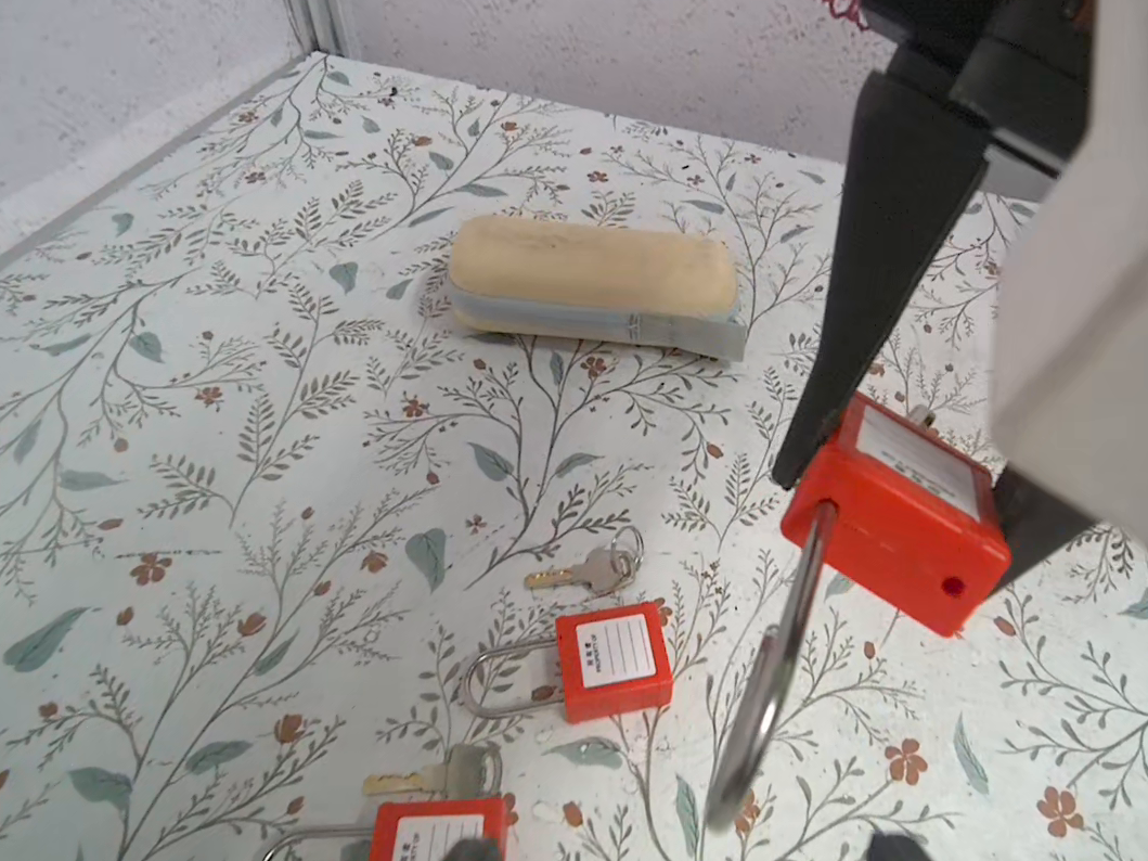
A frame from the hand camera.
The tan block at <592, 265> has a width of 6.7 centimetres.
The physical length of the tan block at <592, 265> comes to roughly 17.2 centimetres.
The Euclidean distance from the tan block at <592, 265> to the table at <40, 548> measures 30.1 centimetres.
For the small loose key at <588, 566> versus the tan block at <592, 265>, closer to the camera is the small loose key.
